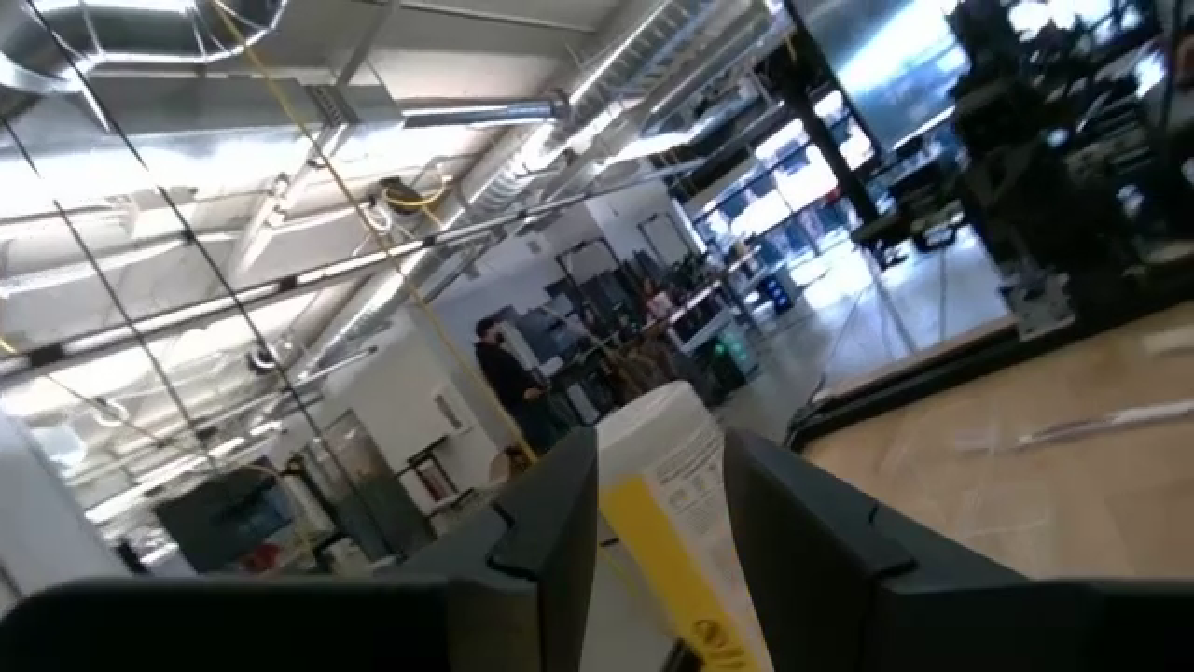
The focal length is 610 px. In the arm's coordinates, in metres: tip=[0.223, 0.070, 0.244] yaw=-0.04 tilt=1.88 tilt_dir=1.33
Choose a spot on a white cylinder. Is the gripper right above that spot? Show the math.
White cylinder: pixel (661, 439)
Going straight down, the gripper lands: below the image
Error right in the image ≈ 0.003 m
Error up in the image ≈ 0.300 m
Image right, in the arm's axes = (cos(yaw), sin(yaw)) = (cos(-0.04), sin(-0.04)) = (0.999, -0.040)
Image up, in the arm's axes = (-sin(yaw), cos(yaw)) = (0.040, 0.999)
Move = error right × image right + error up × image up = 0.003 × (0.999, -0.040) + 0.300 × (0.040, 0.999) = (0.015, 0.300) m
Target = tip + move = (0.223, 0.070) + (0.015, 0.300) = (0.238, 0.370) m
Length of the move = √(0.015² + 0.300²) = 0.300 m
Lined up (within 0.02 m)? 0.300 ≥ 0.02, so no
